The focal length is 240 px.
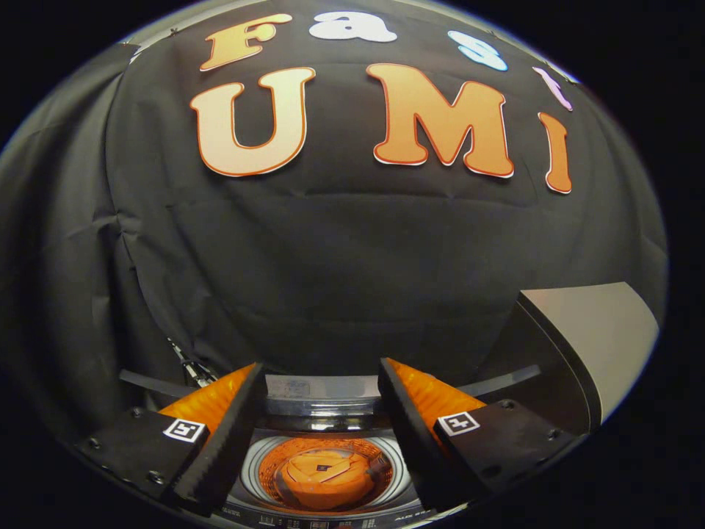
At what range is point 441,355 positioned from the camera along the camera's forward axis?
67.7cm

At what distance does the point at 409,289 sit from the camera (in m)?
0.576

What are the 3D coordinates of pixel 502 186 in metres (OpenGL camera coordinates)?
(0.369, 0.216, -0.470)

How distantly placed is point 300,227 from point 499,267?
51.9 cm

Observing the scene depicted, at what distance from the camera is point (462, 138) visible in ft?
1.377

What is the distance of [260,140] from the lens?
0.425 m

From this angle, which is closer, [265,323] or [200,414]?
[200,414]

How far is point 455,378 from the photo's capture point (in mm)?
734

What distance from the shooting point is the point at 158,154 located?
0.416 meters

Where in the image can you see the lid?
(322, 389)

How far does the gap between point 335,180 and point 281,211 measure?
0.466 feet

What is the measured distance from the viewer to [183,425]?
5.3cm

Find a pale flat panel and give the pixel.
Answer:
[601,339]

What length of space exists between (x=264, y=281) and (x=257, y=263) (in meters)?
0.055

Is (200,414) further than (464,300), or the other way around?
(464,300)

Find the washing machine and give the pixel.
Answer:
(320, 470)

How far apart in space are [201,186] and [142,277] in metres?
0.329

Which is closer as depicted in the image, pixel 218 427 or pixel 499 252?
pixel 218 427

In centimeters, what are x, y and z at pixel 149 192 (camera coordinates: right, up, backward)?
(-52.3, 23.0, -43.9)

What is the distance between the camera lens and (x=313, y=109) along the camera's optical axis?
398mm
